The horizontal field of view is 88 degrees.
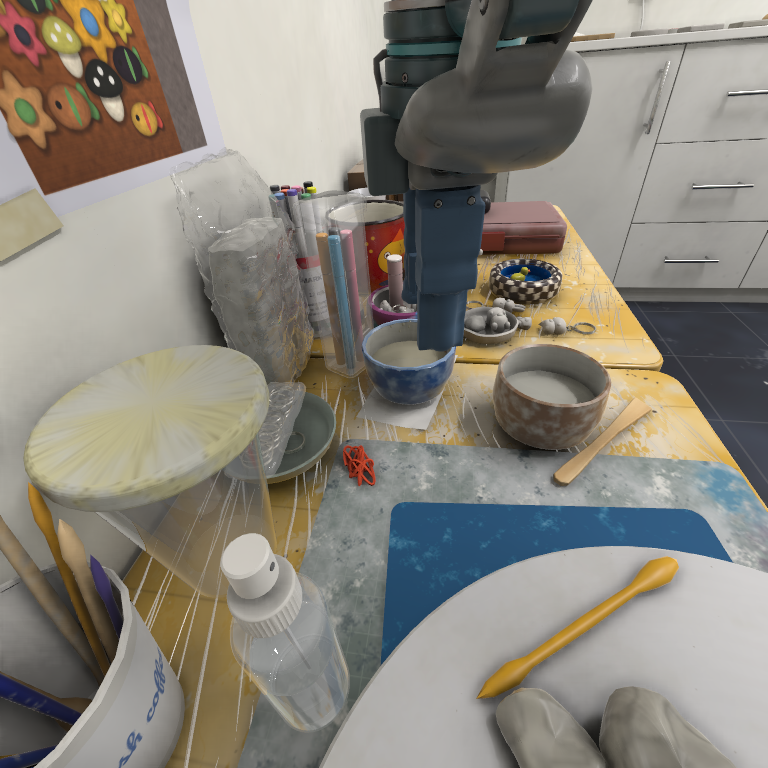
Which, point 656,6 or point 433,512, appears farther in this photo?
point 656,6

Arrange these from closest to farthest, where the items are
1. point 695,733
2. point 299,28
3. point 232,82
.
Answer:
point 695,733, point 232,82, point 299,28

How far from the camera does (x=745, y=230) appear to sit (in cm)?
132.8

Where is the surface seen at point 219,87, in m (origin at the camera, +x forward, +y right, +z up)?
(0.344, -0.142, 0.256)

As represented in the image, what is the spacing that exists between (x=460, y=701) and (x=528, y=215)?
26.31 inches

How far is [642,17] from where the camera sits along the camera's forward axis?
1.352 meters

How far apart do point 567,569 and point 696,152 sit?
157.6 cm

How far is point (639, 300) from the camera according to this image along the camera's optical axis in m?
1.557

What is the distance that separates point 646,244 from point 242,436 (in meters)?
1.656

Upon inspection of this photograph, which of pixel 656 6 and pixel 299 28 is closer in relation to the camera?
pixel 299 28

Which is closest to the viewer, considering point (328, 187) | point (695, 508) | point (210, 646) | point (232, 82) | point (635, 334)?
point (210, 646)

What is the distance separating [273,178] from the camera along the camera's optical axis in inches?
17.85

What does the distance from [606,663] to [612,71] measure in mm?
1512

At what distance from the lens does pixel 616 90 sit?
45.66 inches

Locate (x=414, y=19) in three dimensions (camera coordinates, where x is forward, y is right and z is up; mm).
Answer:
(162, 12, 148)

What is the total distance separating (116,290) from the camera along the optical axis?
248 millimetres

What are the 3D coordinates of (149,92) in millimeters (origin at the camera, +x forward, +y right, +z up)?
(266, -157, 195)

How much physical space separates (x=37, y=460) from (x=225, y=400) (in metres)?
0.073

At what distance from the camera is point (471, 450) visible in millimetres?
320

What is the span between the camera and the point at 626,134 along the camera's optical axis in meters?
1.219

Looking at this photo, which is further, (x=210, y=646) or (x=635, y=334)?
(x=635, y=334)

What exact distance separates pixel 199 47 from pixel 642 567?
45.3 cm

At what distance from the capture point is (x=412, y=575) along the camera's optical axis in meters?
0.242
